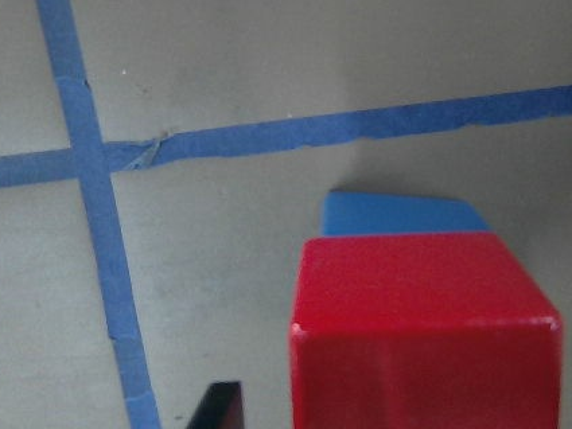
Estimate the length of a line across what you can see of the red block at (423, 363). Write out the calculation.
Physical span ≈ 4.8 cm
Opposite edges: (291, 363), (559, 363)
Span in the image = 559 - 291 = 268 px
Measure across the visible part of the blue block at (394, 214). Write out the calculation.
Physical span ≈ 4.9 cm
Opposite edges: (323, 214), (478, 214)
Span in the image = 478 - 323 = 155 px
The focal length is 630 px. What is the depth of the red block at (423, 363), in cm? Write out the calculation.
Distance = focal length * physical span / span in the image = 630 * 4.8 / 268 = 11.3 cm
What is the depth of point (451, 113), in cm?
20.2
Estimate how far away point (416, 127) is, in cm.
20.2
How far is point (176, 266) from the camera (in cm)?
20.8
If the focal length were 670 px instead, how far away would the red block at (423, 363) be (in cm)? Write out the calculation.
Distance = focal length * physical span / span in the image = 670 * 4.8 / 268 = 12.0 cm
